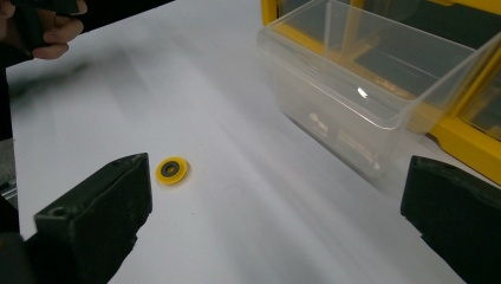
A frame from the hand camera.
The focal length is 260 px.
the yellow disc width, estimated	3.0 cm.
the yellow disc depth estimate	24.5 cm.
